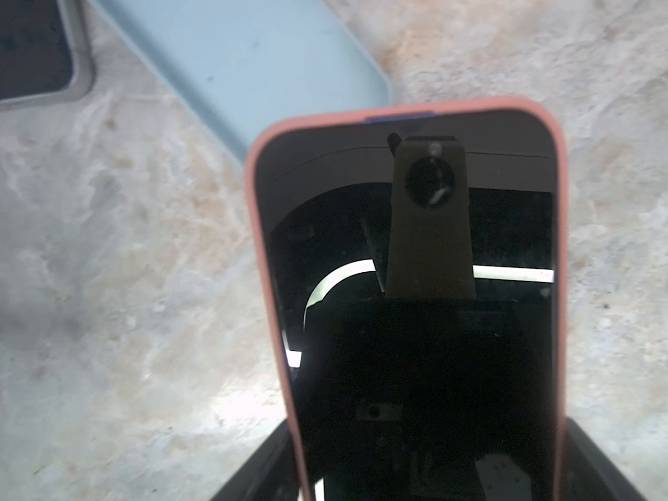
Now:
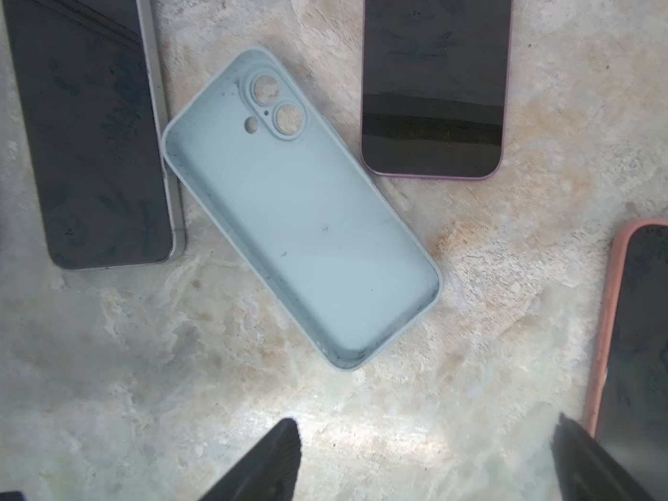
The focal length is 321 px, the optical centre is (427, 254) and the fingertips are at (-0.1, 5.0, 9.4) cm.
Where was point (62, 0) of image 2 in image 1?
out of view
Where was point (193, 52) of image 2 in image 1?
out of view
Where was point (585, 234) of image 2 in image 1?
[551, 38]
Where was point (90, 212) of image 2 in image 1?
out of view
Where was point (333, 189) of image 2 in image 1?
out of view
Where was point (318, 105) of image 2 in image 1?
out of view
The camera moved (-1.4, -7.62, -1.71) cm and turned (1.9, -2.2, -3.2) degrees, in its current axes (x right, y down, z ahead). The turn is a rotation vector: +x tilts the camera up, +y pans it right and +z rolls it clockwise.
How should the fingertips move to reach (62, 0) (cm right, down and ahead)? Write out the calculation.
Same point in image 1: out of view, so can't triangulate
Depth: about 15.9 cm
Right of the camera: about -18.2 cm
Down from the camera: about -11.9 cm
From the fingertips = (right, down, depth) - fingertips = (-18.2, -11.9, 15.9) - (-0.1, 5.0, 9.4) = (-18.1, -16.9, 6.5) cm
Is that point where the fingertips would close? no
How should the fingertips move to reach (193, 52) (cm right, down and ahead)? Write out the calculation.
Same point in image 1: out of view, so can't triangulate
Depth: about 16.8 cm
Right of the camera: about -12.2 cm
Down from the camera: about -10.0 cm
From the fingertips = (right, down, depth) - fingertips = (-12.2, -10.0, 16.8) - (-0.1, 5.0, 9.4) = (-12.1, -15.0, 7.4) cm
Is that point where the fingertips would close? no
